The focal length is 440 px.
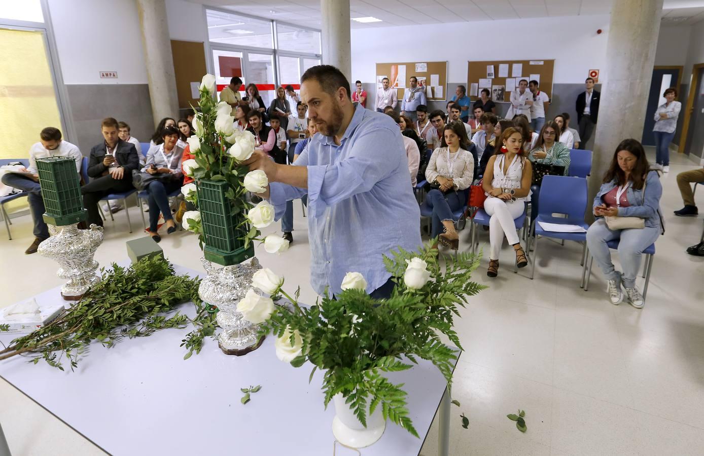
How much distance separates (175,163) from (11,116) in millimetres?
2564

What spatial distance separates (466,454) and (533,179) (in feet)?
11.5

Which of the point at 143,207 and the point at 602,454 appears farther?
the point at 143,207

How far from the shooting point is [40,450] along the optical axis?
7.11ft

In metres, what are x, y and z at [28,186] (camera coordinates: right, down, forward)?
(-3.72, -0.48, 5.06)

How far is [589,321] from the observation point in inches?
129

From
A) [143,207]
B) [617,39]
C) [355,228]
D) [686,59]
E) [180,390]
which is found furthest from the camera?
[686,59]

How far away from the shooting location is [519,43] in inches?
435

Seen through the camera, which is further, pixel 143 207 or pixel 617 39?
pixel 143 207

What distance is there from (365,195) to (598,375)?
198 centimetres

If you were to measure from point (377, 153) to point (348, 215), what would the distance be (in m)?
0.32

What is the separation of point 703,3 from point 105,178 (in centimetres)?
1071

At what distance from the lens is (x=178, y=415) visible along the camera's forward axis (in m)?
1.29

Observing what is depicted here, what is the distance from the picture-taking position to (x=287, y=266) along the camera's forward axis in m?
4.34

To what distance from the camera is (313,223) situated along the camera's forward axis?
6.20ft

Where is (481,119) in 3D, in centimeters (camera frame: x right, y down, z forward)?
(185, -156, 629)

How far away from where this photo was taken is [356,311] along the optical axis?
104 centimetres

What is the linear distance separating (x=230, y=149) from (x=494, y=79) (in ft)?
37.8

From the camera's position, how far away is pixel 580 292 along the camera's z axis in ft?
12.3

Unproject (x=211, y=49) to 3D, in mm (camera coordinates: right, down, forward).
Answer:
(-2867, -3655, 8984)

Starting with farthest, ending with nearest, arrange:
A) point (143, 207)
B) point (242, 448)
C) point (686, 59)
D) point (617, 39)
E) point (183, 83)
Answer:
point (686, 59) → point (183, 83) → point (143, 207) → point (617, 39) → point (242, 448)

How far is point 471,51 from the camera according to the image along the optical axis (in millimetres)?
11578

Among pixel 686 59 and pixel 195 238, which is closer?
pixel 195 238
